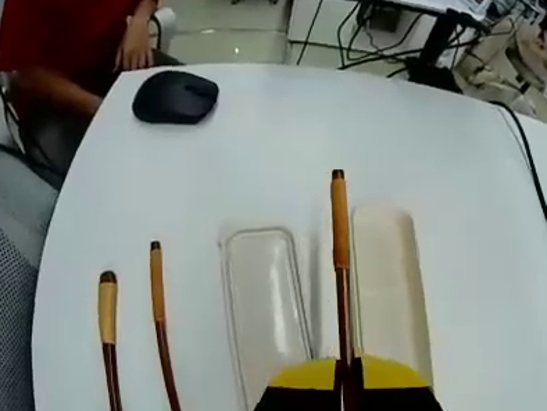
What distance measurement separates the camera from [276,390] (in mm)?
79

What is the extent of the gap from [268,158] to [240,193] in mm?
43

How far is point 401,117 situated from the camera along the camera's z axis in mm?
307

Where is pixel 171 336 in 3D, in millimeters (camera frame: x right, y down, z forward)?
(-77, 89, 185)

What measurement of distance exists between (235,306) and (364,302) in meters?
0.09

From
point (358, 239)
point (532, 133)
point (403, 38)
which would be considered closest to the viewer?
point (358, 239)

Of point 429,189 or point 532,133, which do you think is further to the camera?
point 532,133

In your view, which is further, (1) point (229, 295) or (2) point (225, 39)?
(2) point (225, 39)

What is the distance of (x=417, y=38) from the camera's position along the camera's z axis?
64.10 inches

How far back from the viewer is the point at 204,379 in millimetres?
171

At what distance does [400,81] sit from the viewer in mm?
348

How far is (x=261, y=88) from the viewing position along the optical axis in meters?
0.32

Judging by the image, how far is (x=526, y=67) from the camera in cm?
121.2

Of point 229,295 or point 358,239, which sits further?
point 358,239

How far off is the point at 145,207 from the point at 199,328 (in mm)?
111

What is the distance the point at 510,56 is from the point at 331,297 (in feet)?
6.93

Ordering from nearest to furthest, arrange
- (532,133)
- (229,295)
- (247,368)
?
(247,368), (229,295), (532,133)

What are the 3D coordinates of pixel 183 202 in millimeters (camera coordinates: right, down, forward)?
(-76, -4, 240)

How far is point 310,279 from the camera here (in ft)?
0.69

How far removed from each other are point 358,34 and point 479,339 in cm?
217.2

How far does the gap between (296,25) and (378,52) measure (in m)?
0.59

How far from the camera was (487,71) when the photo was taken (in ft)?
4.90

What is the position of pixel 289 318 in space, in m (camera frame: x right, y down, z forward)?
(0.009, 0.078, 0.194)
